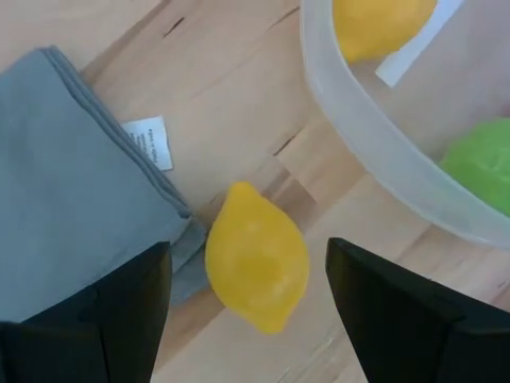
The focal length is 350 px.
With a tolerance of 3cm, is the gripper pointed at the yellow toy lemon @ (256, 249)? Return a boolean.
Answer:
true
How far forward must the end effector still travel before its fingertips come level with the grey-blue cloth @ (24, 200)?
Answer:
4.4cm
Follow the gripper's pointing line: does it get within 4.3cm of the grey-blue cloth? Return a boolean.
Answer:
false
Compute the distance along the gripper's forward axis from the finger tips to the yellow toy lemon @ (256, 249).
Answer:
2.0cm
